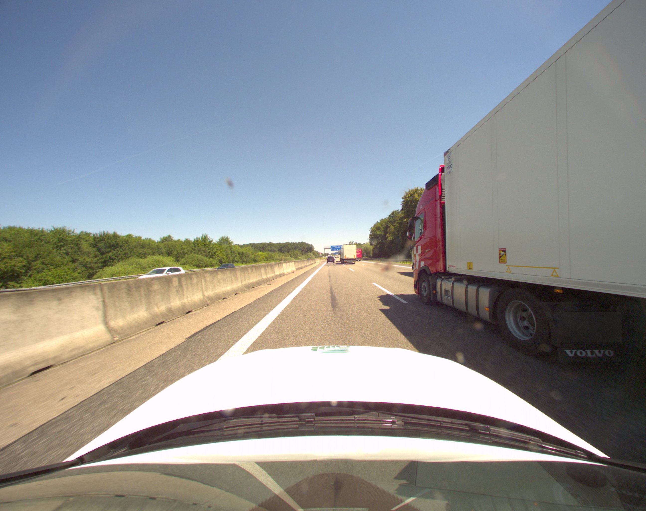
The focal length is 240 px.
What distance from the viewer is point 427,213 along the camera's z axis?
7.38 m

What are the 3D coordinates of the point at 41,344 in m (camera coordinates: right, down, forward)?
(-4.27, 1.33, 3.60)

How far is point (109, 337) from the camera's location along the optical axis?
4.57m

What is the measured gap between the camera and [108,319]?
4.70 meters

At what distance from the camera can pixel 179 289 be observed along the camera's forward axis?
6985mm

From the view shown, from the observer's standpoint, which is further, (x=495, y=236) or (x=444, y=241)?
(x=444, y=241)

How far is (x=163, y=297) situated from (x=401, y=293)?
8.01 meters

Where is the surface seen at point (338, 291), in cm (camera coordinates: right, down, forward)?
(48, 162, 1074)

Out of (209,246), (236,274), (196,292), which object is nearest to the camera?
(196,292)

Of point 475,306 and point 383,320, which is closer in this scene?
point 475,306

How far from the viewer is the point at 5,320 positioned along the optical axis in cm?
325

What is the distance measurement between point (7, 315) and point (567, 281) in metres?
7.27

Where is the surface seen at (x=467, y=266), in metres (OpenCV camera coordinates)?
(2.99, 0.26, 5.17)

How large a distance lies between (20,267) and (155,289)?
47175 millimetres

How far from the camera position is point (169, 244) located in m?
70.1

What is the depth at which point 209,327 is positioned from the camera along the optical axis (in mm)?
5312

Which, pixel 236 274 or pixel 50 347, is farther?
pixel 236 274

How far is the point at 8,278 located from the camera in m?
33.9

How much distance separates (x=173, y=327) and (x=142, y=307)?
872 mm

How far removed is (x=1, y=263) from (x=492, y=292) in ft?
187

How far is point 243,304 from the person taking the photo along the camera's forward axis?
7986mm

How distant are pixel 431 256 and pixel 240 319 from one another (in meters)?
5.51

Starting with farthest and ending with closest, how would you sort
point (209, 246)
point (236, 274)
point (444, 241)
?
point (209, 246), point (236, 274), point (444, 241)
